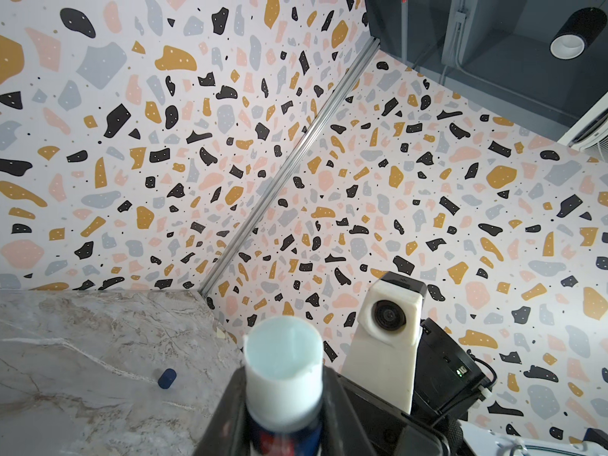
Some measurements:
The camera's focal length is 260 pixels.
1. Depth check: which is nearer the camera, pixel <384, 418> or the small blue cap @ <166, 378>?
Pixel <384, 418>
2. Depth check: which is nearer the camera, pixel <230, 19> or pixel <500, 239>?
Pixel <230, 19>
3. Depth check: which is nearer the camera, pixel <467, 368> or pixel <82, 360>?
Pixel <467, 368>
4. Find the depth of pixel <469, 324>. (Unit: meters) Roughly is fine.
About 0.64 meters
5. Quick check: how far is pixel <467, 368> from the small blue cap @ <166, 378> (meters)? Roughly is fine.
About 0.50 meters
6. Need depth of pixel <497, 244> from the camera. (Unit: meters) Roughly is fine.
About 0.66 meters
